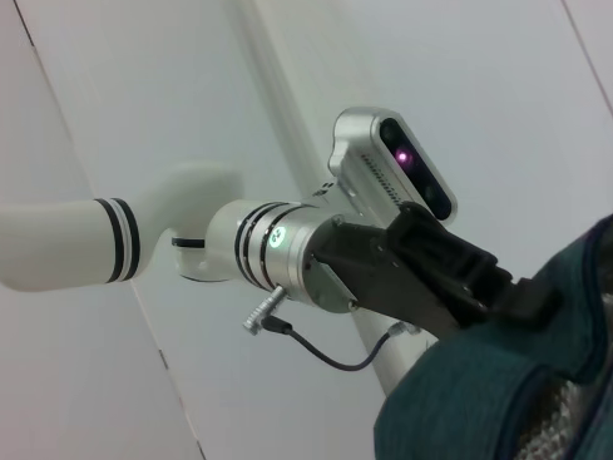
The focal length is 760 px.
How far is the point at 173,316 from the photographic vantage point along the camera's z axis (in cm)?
145.1

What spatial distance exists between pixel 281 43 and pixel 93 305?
0.613m

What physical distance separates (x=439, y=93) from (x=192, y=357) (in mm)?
796

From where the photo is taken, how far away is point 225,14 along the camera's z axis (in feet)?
4.724

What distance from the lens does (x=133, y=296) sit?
4.739 feet

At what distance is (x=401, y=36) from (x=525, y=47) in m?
0.213

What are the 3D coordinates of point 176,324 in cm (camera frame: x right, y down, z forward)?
(-25.0, 18.1, 145.2)

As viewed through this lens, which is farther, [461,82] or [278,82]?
[278,82]

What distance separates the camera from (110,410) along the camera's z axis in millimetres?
1442

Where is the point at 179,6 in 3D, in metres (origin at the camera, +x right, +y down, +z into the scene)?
(-0.235, -0.415, 1.432)

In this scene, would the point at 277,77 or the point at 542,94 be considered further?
the point at 277,77

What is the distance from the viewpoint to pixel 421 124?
3.066 ft

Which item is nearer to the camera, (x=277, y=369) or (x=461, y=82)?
(x=461, y=82)

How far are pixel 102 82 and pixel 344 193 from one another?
1059 mm

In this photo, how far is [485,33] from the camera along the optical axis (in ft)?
2.512

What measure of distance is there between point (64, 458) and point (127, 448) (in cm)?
11.4

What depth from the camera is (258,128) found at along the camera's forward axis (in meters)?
1.419

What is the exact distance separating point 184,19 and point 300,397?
2.450 feet

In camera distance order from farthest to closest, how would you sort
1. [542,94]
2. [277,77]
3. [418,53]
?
[277,77]
[418,53]
[542,94]

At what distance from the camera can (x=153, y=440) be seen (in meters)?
1.445

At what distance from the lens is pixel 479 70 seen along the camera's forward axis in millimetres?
797

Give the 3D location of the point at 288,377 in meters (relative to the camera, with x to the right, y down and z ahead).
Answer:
(-0.034, 0.285, 1.452)

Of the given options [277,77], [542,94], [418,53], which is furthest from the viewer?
[277,77]
